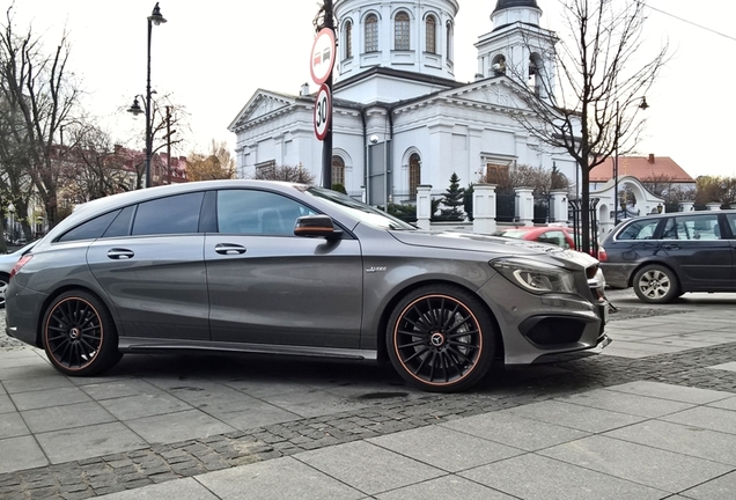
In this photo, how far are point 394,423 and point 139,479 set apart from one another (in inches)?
61.0

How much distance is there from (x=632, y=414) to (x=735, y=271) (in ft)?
28.4

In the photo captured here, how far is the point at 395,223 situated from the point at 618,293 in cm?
1112

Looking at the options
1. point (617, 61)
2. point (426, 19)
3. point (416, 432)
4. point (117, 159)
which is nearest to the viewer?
point (416, 432)

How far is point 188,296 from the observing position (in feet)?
18.2

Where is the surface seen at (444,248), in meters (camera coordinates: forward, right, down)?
(4.96, 0.56, -0.01)

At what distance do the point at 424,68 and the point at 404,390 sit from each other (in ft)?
172

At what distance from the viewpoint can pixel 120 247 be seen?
5.86 meters

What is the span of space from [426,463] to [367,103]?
50.5 m

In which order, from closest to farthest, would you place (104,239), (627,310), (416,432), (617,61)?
(416,432) < (104,239) < (627,310) < (617,61)

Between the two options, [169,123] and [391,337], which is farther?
[169,123]

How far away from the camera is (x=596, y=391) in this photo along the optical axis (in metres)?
4.96

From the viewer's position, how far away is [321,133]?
8.45 m

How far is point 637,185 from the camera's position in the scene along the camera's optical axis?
44.8 metres

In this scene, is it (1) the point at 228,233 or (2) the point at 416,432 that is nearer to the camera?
(2) the point at 416,432

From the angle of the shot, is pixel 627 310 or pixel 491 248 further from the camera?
pixel 627 310

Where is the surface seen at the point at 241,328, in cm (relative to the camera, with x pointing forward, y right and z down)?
(538, -100, 62)

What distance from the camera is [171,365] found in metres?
6.47

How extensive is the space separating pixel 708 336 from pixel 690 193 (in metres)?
80.0

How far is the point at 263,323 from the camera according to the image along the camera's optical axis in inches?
209

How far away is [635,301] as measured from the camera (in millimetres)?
12961

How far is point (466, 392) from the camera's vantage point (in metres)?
4.91

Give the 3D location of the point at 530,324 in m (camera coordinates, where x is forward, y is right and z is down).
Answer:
(4.76, 1.14, 0.52)
